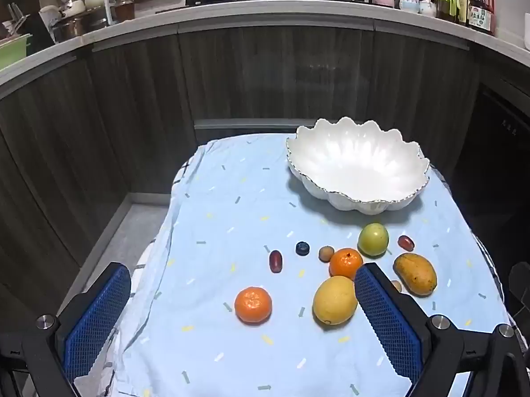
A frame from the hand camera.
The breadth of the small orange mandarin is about 0.046 m.
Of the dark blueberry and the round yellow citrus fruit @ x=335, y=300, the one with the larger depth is the dark blueberry.
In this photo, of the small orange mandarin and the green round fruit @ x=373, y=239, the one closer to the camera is the small orange mandarin.
